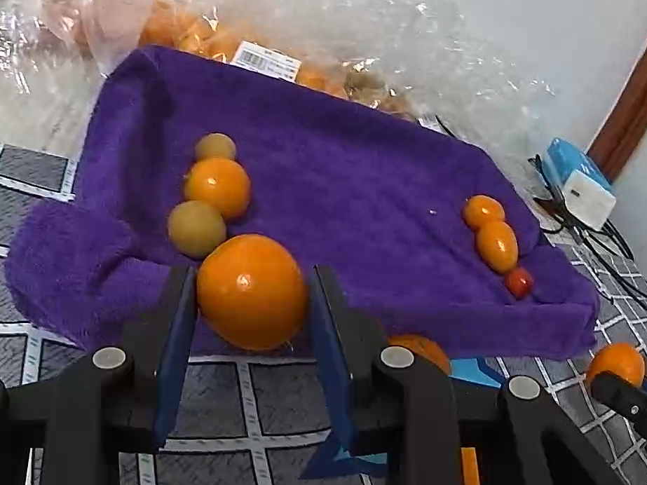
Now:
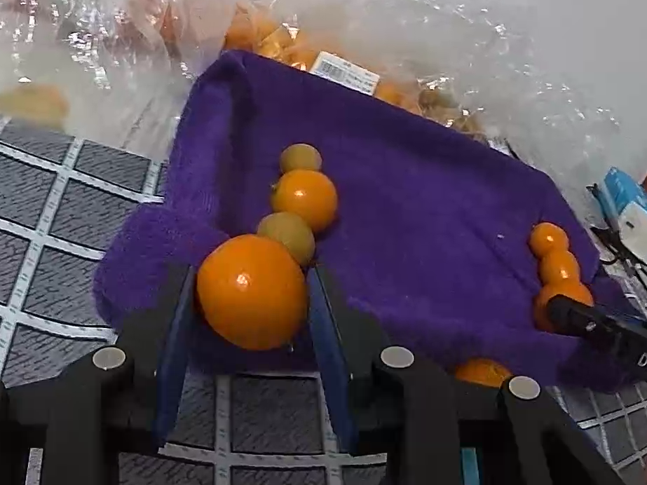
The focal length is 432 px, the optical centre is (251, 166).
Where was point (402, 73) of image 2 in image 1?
[324, 58]
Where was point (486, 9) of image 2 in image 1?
out of view
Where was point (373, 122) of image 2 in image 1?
[294, 107]
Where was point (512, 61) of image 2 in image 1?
[441, 38]
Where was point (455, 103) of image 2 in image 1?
[381, 83]
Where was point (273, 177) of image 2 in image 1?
[185, 168]
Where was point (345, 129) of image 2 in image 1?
[265, 116]
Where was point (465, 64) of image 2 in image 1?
[392, 44]
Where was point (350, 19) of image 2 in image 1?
[271, 7]
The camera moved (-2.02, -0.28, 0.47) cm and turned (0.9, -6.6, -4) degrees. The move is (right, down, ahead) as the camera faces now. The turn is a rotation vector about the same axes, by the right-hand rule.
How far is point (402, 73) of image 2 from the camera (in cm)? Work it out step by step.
In image 1: (324, 58)
Lens distortion: too large to triangulate
Depth by eye ~ 40.3 cm
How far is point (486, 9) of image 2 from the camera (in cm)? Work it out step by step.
In image 1: out of view, so can't triangulate
Depth by eye ~ 41.1 cm
